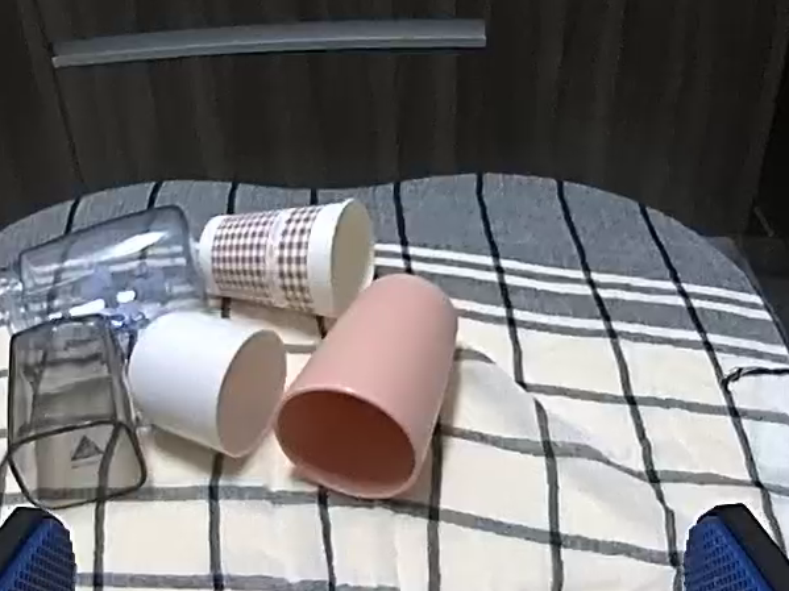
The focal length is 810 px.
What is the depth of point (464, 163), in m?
1.121
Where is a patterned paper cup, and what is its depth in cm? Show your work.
Position in the image: (297, 257)
Endpoints: (281, 209), (292, 309)
Span in the image = √((292 − 281)² + (309 − 209)²) = 101 px
Real span ≈ 5.9 cm
Distance from the camera = focal length × real span ÷ span in the image = 810 × 5.9 ÷ 101 = 47.3 cm
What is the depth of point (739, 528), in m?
0.100
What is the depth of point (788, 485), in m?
0.382
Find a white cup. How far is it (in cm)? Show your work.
Position in the image: (208, 382)
Endpoints: (183, 437), (227, 319)
Span in the image = √((227 − 183)² + (437 − 319)²) = 126 px
Real span ≈ 6.4 cm
Distance from the camera = focal length × real span ÷ span in the image = 810 × 6.4 ÷ 126 = 41.1 cm
